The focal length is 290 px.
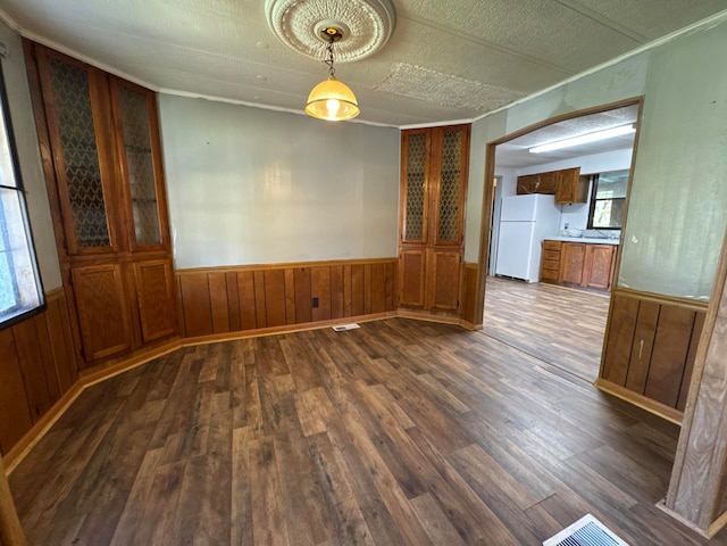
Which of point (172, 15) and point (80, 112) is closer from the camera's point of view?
point (172, 15)

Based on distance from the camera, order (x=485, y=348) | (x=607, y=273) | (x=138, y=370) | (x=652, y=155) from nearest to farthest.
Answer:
1. (x=652, y=155)
2. (x=138, y=370)
3. (x=485, y=348)
4. (x=607, y=273)

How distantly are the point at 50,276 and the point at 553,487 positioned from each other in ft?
11.1

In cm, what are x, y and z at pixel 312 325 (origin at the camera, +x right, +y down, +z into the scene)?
(-64, 67, 374)

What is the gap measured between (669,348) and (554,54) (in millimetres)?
2216

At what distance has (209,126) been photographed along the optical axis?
3.02 meters

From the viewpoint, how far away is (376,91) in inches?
109

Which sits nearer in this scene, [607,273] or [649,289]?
[649,289]

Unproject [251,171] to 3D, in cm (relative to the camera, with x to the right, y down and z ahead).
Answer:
(-122, -111, 322)

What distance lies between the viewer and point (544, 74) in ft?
7.95

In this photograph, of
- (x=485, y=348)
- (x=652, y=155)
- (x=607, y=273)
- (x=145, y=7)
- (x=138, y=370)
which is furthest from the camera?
(x=607, y=273)

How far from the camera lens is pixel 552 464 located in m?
1.62

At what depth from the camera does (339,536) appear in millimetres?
1247

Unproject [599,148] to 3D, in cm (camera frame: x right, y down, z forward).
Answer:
(413, -218, 516)

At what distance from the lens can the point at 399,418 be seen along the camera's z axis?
2004 mm

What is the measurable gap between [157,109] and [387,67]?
7.33 ft

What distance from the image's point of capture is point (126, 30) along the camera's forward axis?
1904 mm

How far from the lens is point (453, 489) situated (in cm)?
146

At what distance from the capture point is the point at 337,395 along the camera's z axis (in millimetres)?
2271

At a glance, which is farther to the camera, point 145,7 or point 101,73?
point 101,73

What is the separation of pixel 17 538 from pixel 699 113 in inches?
155

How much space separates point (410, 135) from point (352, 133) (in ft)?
2.58

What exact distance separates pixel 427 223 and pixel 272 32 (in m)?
2.61
